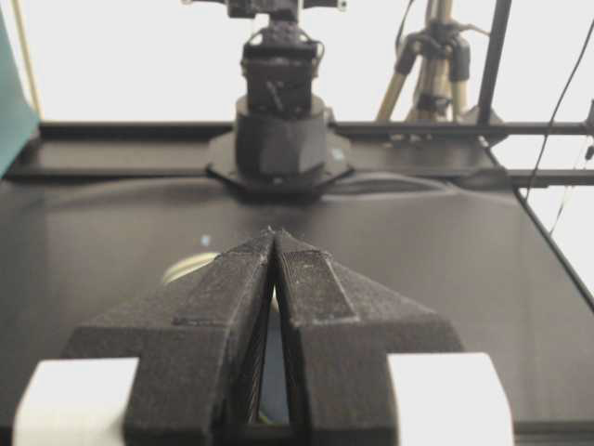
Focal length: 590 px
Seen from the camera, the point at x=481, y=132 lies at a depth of 94.4 cm.
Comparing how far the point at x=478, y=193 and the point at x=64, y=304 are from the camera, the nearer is the point at x=64, y=304.
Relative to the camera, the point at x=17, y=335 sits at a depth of 52.4 cm.
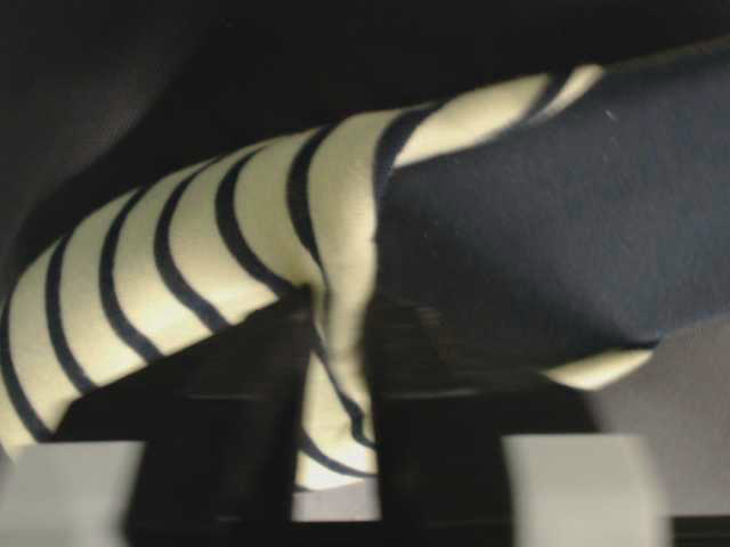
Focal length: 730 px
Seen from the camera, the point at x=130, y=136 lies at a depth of 19.2 cm.
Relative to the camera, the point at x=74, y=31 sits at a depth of 18.2 cm.
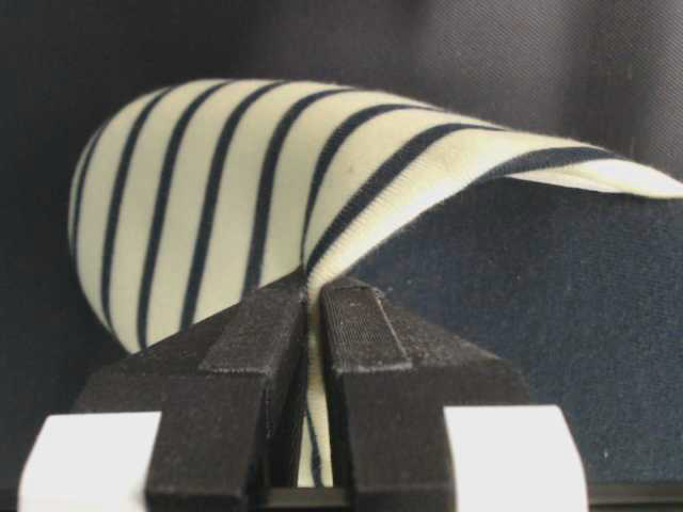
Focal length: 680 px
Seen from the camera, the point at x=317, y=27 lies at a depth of 23.7 cm.
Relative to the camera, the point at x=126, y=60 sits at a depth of 24.0 cm.
